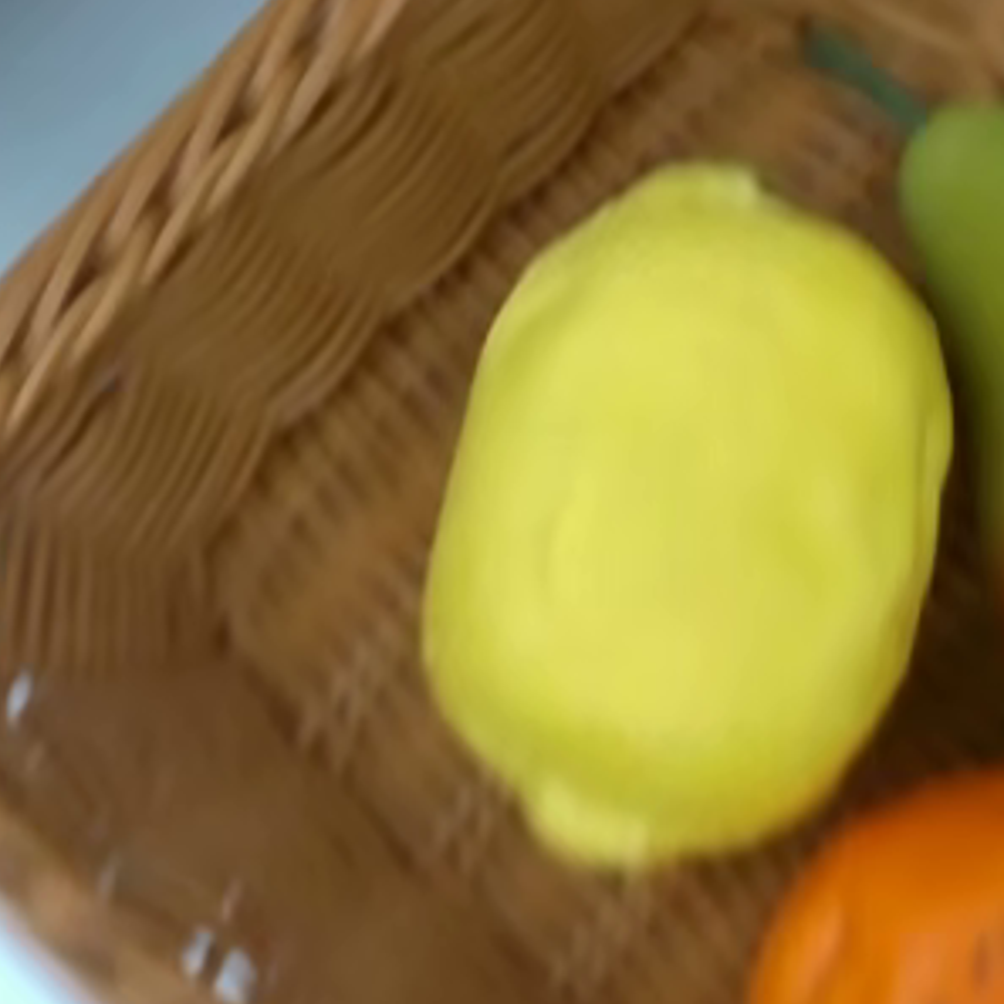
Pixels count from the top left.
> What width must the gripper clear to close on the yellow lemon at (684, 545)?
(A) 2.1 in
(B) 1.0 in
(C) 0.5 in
A
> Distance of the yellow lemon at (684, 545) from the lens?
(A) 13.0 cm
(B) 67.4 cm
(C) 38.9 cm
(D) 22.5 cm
D
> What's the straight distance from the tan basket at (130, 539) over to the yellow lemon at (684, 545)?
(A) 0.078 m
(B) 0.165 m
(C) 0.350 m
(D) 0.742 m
A
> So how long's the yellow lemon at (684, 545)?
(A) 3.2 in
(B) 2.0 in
A
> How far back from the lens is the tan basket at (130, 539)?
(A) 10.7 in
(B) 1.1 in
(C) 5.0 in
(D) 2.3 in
A
